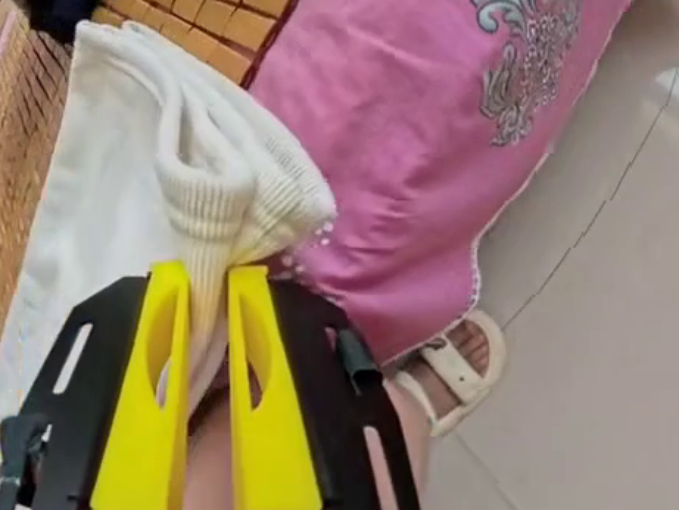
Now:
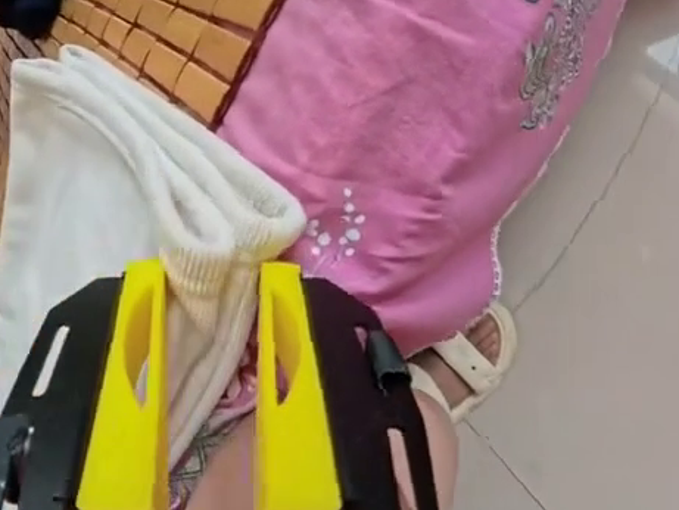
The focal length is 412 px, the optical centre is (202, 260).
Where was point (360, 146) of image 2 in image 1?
[335, 152]
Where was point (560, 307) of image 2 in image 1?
[550, 323]
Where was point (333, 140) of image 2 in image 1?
[314, 146]
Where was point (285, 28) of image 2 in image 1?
[279, 52]
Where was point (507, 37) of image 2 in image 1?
[464, 63]
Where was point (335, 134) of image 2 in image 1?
[315, 142]
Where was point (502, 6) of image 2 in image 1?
[461, 36]
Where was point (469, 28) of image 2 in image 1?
[430, 55]
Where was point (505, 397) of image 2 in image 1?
[494, 409]
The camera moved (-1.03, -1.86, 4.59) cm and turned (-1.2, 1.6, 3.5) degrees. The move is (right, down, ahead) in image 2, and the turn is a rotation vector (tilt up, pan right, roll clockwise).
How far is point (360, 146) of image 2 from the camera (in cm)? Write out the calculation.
Same point in image 1: (335, 152)
Lens distortion: too large to triangulate
Estimated depth ≈ 20.0 cm
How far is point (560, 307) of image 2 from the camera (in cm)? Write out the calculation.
Same point in image 1: (550, 323)
Lens distortion: too large to triangulate
Estimated depth ≈ 57.6 cm
